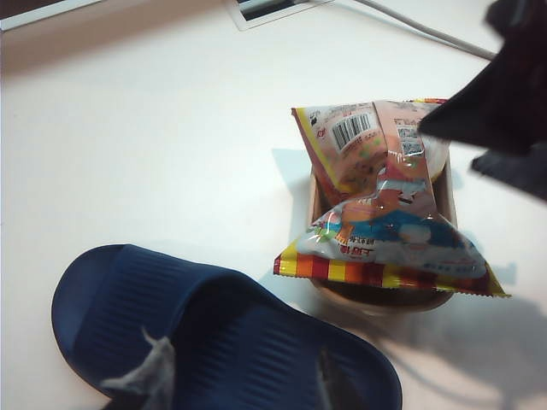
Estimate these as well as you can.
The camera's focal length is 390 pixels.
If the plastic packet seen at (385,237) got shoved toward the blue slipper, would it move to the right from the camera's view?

no

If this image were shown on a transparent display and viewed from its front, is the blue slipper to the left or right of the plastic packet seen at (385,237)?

left

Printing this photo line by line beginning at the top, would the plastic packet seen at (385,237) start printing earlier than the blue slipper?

yes

